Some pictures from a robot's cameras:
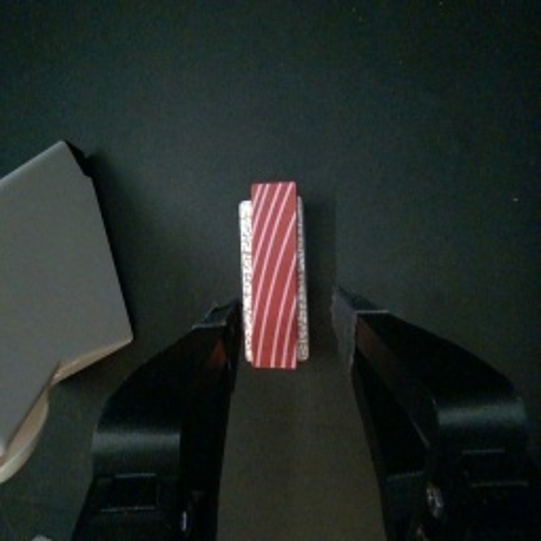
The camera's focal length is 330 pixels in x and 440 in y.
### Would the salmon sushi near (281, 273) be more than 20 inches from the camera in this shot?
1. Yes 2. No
2

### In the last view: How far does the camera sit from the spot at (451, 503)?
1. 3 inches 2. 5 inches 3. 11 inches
1

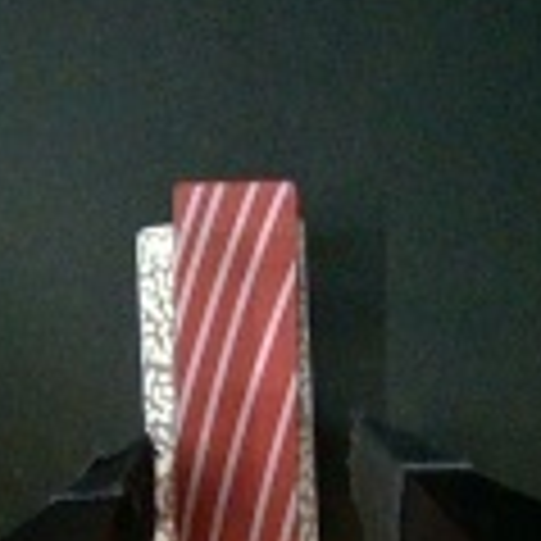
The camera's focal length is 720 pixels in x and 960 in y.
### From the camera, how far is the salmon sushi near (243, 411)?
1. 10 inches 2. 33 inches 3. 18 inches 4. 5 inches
4

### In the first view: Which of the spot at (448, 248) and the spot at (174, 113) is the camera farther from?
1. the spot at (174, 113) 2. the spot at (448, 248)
1

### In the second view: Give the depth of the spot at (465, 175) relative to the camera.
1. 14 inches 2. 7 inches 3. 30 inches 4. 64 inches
2

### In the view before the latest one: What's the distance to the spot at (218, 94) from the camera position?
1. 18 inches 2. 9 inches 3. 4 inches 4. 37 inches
2

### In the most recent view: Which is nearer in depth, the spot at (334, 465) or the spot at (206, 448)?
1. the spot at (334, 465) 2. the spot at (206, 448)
2

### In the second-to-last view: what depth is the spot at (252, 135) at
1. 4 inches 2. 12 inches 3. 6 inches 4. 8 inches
4

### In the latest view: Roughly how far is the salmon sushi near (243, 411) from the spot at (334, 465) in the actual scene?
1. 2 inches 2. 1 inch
1

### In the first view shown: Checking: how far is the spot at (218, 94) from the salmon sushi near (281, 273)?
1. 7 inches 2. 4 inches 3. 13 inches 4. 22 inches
2

